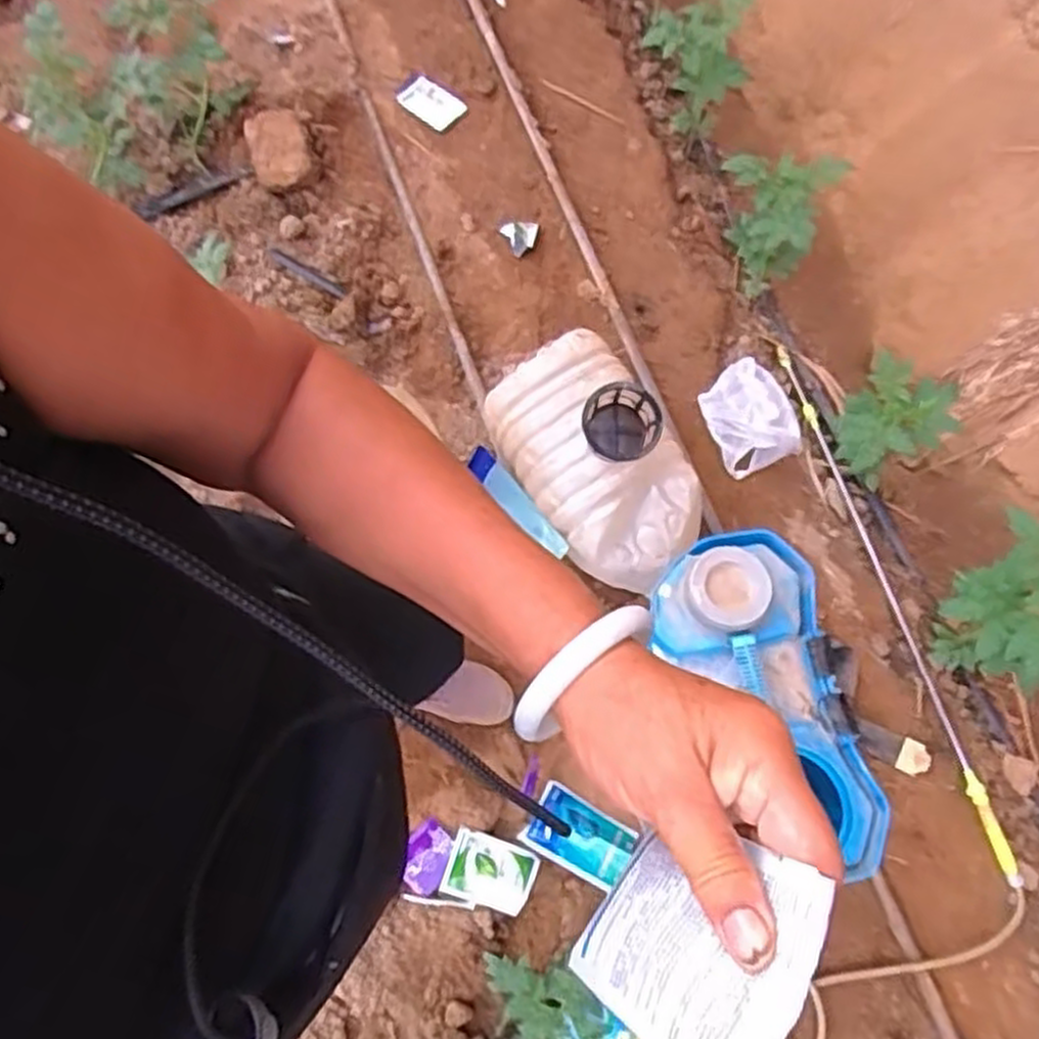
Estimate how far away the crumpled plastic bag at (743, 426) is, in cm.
143.1
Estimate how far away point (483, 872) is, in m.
1.171
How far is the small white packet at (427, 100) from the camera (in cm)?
169.2
